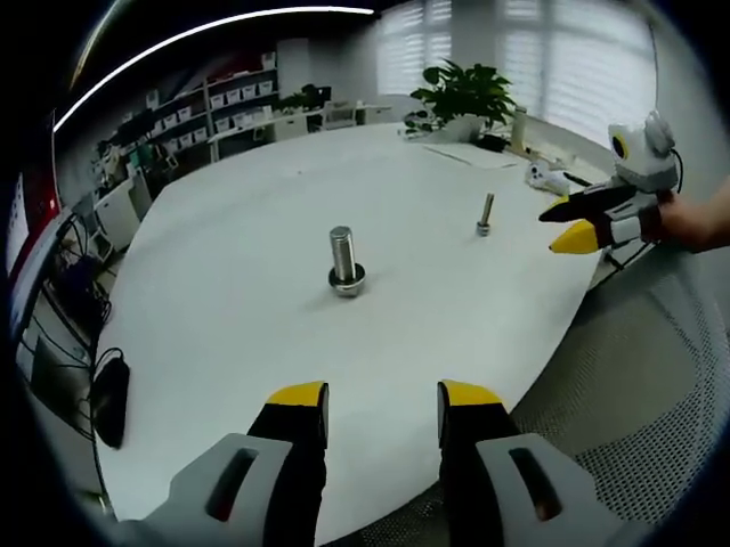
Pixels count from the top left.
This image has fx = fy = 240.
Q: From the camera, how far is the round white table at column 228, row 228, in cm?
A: Roughly 35.7 centimeters.
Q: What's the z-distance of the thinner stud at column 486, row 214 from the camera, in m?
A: Roughly 0.309 meters.
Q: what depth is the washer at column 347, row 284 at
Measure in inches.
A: Roughly 9.1 inches.
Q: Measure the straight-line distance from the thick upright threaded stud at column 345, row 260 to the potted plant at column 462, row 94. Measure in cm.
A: Roughly 90.2 centimeters.
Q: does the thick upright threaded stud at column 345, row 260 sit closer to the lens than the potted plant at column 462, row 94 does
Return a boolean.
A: True
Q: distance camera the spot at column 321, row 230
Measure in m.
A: Roughly 0.332 meters.
